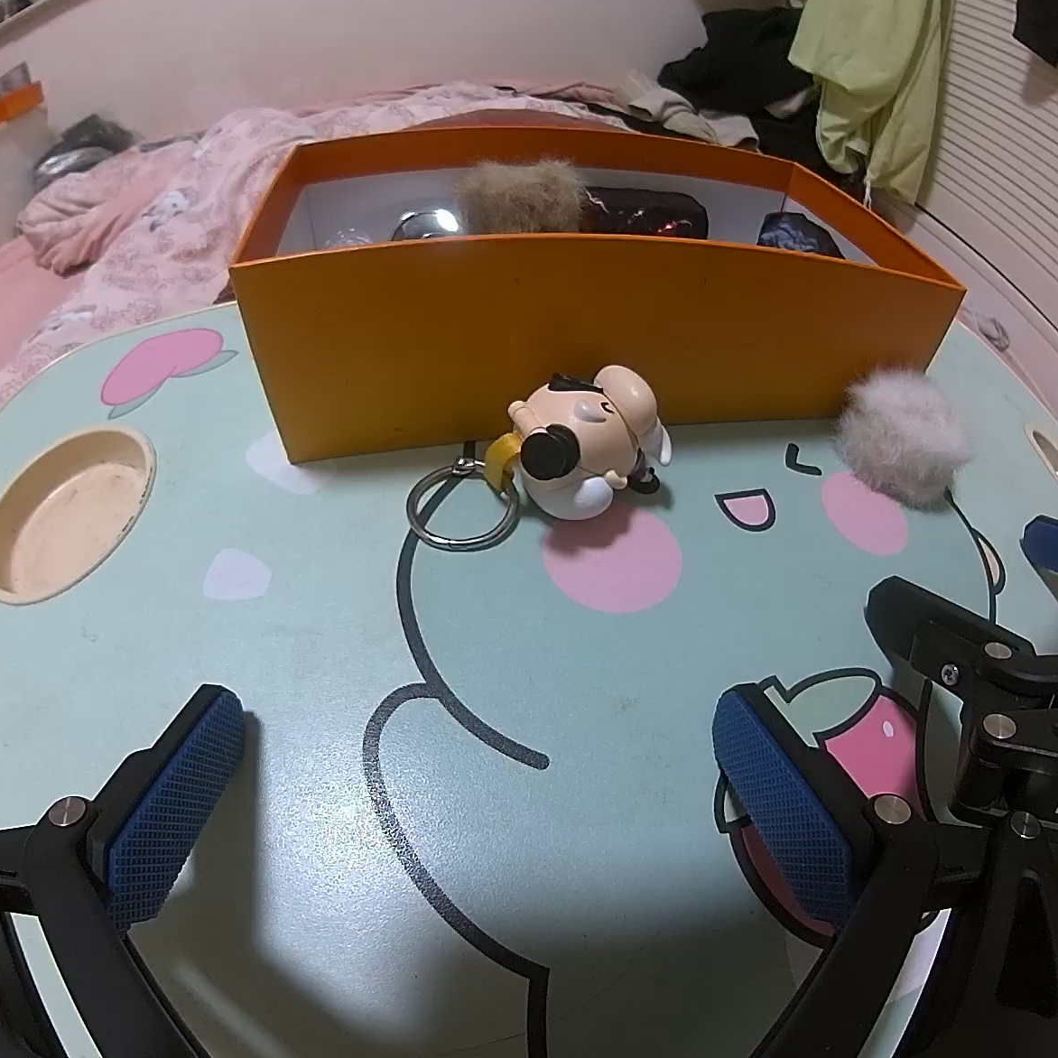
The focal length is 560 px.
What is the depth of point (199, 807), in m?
0.081
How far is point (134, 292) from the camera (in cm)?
42.2
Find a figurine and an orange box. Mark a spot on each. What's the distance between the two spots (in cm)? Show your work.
Figurine: at (583, 440), depth ~ 12.2 cm
Orange box: at (383, 347), depth ~ 12.9 cm
Difference across the image ~ 5.3 cm
Depth difference = 12.9 - 12.2 = 0.7 cm
Straight-line distance = sqrt(difference across the image**2 + depth difference**2) = sqrt(5.3**2 + 0.7**2) = 5.3 cm
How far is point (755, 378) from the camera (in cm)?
15.2
